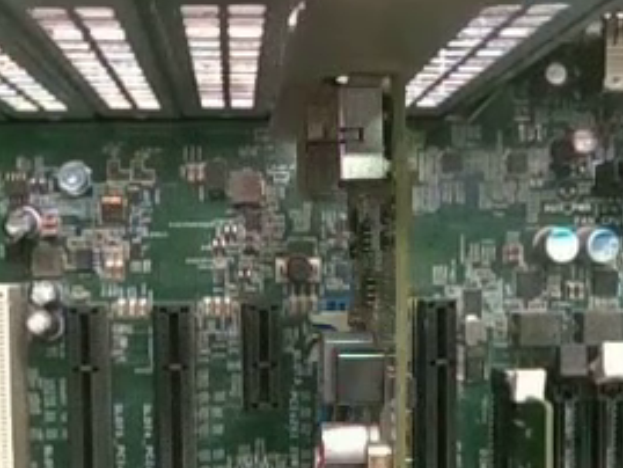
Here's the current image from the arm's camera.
Q: Where in the image can you see the motherboard? If something is missing from the image, reply "absent".
A: (135,211)
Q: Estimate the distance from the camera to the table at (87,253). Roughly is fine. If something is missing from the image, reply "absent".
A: absent
